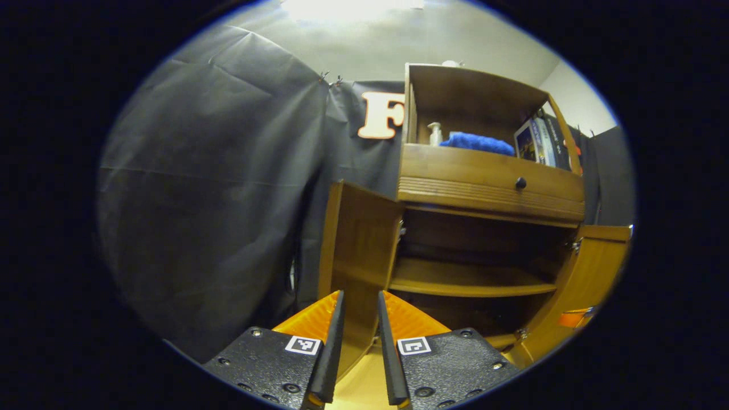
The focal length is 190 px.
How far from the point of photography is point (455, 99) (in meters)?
0.576

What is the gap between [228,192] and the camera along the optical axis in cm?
41.1

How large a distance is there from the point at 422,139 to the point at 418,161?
46.6cm

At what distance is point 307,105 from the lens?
26.36 inches

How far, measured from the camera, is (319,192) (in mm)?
771

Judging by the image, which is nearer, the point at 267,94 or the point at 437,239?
the point at 267,94

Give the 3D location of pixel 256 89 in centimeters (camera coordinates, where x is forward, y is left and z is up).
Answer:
(40.1, 36.5, 45.0)

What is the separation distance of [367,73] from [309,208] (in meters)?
1.006

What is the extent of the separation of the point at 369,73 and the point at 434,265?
123.1 centimetres

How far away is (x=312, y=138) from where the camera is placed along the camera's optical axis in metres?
0.702

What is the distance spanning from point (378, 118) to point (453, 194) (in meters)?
0.663

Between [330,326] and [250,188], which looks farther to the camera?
[250,188]

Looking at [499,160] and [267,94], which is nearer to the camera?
[499,160]

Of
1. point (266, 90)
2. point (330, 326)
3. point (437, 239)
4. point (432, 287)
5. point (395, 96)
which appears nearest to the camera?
point (330, 326)

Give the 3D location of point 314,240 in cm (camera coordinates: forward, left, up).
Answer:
(77.2, 22.5, -16.7)

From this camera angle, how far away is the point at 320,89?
2.420ft

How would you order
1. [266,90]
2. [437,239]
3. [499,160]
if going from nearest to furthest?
[499,160], [266,90], [437,239]

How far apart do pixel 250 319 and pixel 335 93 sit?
4.293 feet

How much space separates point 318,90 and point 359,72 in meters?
0.393

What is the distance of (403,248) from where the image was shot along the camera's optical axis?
721mm

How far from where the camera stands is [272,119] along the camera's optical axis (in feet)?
1.683

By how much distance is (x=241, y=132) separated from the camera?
0.414 meters

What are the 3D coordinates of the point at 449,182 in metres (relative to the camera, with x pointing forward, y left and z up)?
(0.358, -0.181, 0.060)
